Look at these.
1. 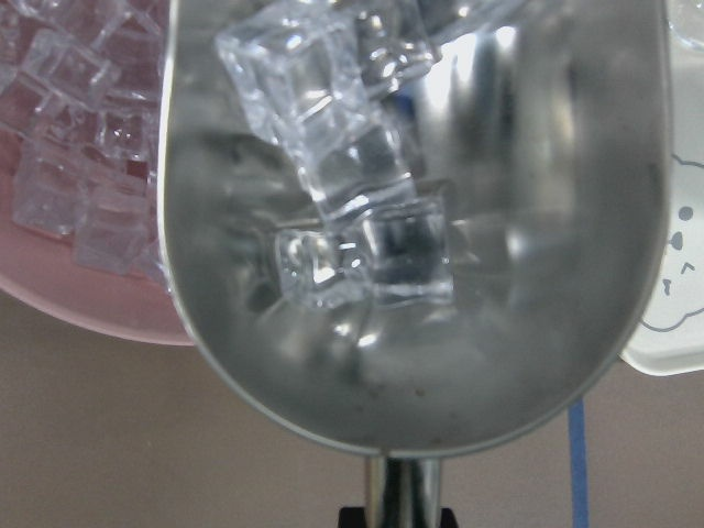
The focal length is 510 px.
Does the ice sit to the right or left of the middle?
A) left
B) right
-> A
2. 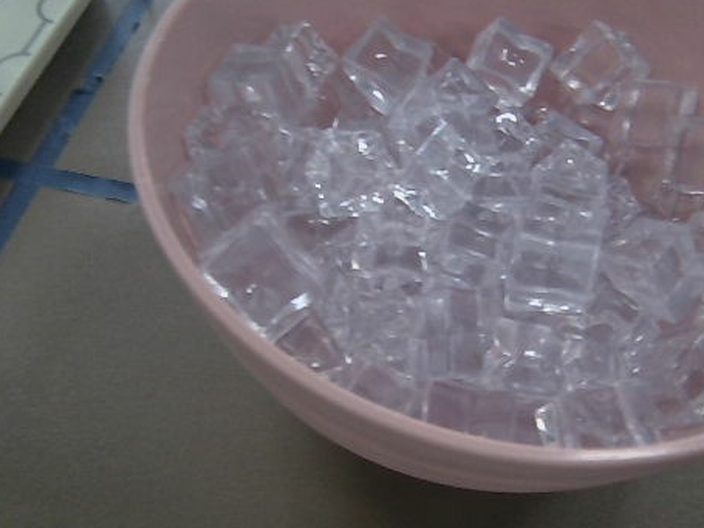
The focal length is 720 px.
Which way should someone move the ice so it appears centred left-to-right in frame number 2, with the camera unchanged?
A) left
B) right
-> A
